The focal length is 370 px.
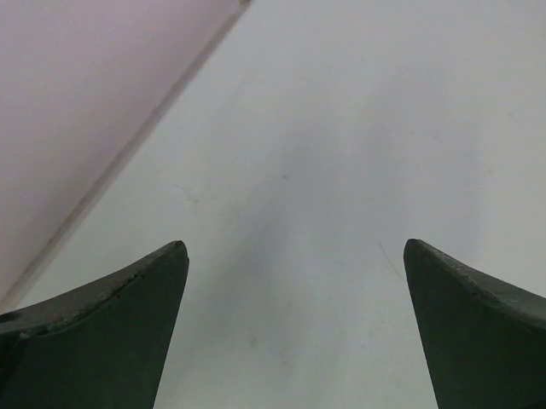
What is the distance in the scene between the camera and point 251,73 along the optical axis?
0.391 metres

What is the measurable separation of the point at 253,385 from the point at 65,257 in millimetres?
181

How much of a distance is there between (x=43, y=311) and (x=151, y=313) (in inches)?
1.39

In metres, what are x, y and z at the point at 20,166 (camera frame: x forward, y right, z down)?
(0.320, -0.209, -0.032)

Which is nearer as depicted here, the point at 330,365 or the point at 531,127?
the point at 330,365

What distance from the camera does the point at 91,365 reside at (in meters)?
0.083

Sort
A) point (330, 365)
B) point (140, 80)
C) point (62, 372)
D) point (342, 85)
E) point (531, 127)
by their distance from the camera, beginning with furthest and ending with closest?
1. point (140, 80)
2. point (342, 85)
3. point (531, 127)
4. point (330, 365)
5. point (62, 372)

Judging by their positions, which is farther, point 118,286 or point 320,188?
point 320,188

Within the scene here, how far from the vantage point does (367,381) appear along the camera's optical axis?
8.16 inches

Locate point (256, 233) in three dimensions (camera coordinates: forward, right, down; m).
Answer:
(0.278, -0.012, 0.021)

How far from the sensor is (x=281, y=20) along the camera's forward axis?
443mm

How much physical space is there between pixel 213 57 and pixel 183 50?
0.203 ft

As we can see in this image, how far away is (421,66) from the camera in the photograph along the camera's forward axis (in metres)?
0.356

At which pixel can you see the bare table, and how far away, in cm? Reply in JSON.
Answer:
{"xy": [348, 128], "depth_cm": 32.3}

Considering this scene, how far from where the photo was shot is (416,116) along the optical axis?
1.045ft

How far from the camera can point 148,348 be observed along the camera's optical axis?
11.3cm

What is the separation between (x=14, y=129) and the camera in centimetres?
30.8

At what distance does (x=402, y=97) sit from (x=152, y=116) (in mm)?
260
